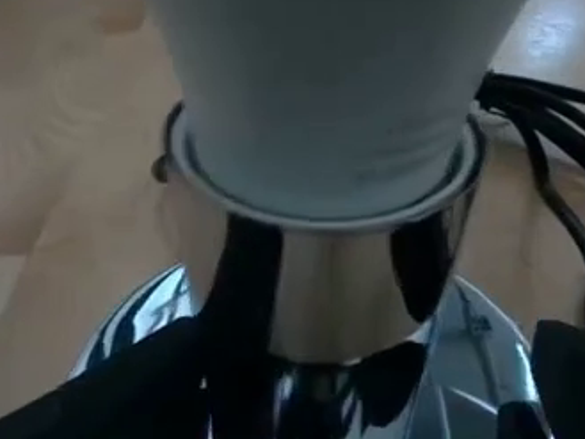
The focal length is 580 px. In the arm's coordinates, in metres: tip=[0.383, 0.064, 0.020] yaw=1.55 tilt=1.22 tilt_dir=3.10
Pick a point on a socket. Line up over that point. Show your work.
Socket: pixel (319, 359)
Going straight down, the gripper lands at: (349, 434)
Offset right in the picture ≈ -0.010 m
Offset up in the picture ≈ -0.016 m, ignoring height (the point only appears above the landing spot because of the viewpoint)
Picture right, in the arm's axes = (cos(yaw), sin(yaw)) = (cos(1.55), sin(1.55)) = (0.021, 1.000)
Picture up, in the arm's axes = (-sin(yaw), cos(yaw)) = (-1.000, 0.021)
Move = offset right · picture right + offset up · picture up = -0.010 · (0.021, 1.000) + (-0.016) · (-1.000, 0.021) = (0.016, -0.010) m
New position = tip + move = (0.383, 0.064) + (0.016, -0.010) = (0.399, 0.054) m
Length of the move = √(0.016² + (-0.010)²) = 0.019 m
Lined up to begin with (within 0.02 m)? 0.019 < 0.02, so yes
